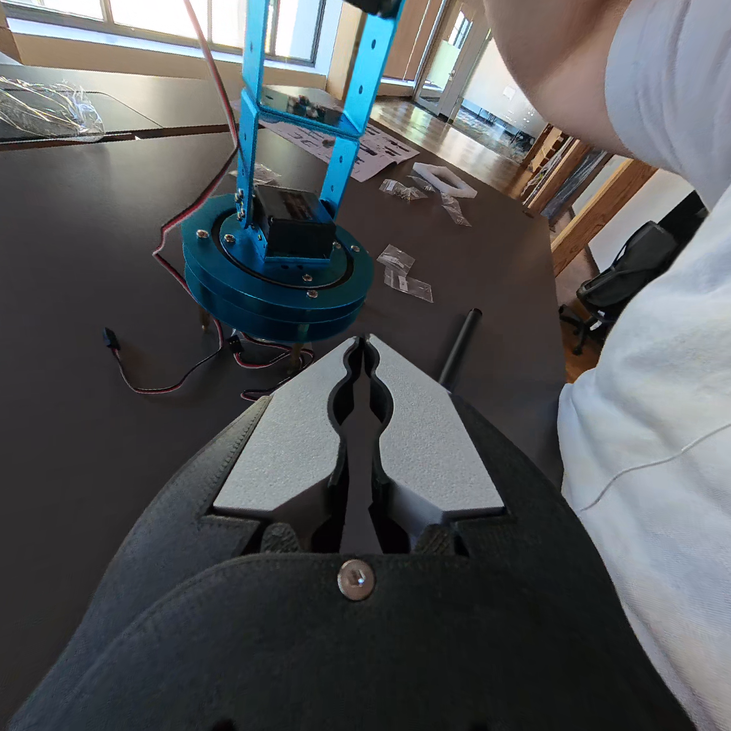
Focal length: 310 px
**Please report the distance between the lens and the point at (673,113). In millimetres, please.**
237

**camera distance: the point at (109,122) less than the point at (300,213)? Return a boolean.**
False

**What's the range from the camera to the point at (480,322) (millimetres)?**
370

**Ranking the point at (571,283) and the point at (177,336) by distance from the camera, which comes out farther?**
point at (571,283)

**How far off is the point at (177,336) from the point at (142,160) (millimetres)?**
264

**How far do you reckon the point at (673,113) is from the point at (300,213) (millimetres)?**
302

